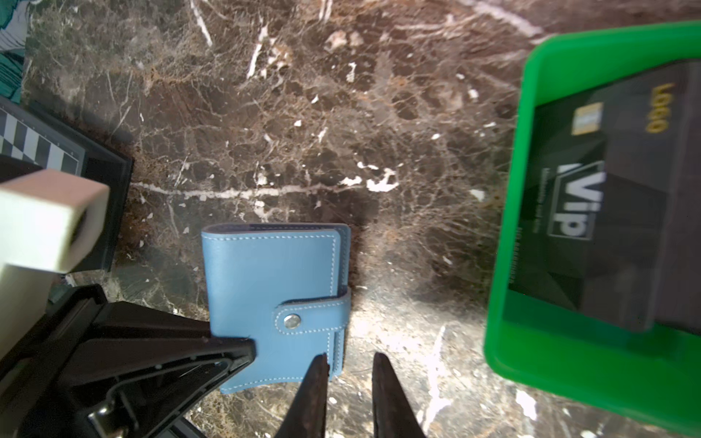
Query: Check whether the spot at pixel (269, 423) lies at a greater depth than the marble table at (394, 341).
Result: Yes.
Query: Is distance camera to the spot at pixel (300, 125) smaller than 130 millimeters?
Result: No.
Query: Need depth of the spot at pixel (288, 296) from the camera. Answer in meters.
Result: 0.142 meters.
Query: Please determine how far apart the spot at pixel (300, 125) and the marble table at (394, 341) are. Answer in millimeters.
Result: 158 millimeters.
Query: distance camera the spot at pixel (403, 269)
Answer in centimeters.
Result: 15.8 centimeters.
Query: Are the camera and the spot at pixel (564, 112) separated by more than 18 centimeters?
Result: No.
